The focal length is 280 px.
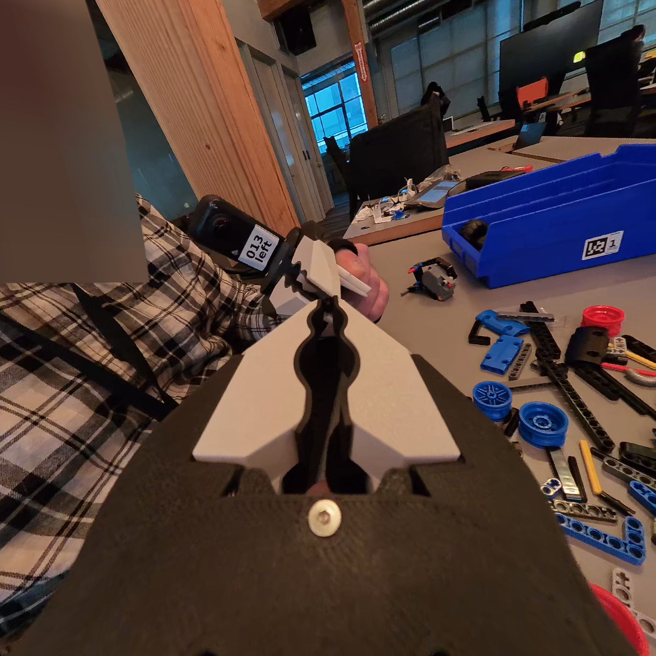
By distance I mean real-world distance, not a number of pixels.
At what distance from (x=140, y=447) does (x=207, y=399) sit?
0.018 metres

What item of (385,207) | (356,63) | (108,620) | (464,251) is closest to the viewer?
(108,620)

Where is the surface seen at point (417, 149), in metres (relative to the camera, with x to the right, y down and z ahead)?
(0.326, -0.648, 0.999)

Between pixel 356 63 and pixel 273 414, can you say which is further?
pixel 356 63

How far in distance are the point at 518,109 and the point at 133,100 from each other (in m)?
4.349

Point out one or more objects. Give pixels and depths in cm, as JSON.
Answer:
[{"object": "grey table", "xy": [426, 319], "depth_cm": 40.1}, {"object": "blue bin", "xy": [550, 213], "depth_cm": 33.5}, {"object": "small grey assembly", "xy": [433, 280], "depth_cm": 41.8}, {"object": "red wheel", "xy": [603, 319], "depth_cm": 28.2}]

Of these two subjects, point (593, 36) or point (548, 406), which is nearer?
point (548, 406)

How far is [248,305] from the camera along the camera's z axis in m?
0.459

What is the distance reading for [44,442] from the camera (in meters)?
0.187

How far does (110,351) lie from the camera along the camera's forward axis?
24.4 cm

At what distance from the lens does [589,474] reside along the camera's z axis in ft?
0.620

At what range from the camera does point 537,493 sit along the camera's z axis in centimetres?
5.7

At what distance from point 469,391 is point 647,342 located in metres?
0.168

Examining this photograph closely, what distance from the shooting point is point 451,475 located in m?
0.060

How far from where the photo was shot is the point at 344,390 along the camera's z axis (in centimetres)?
33.3

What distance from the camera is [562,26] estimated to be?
13.151 feet

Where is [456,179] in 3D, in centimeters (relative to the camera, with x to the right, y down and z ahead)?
(40.3, -46.8, 86.5)

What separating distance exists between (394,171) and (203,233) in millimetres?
1054
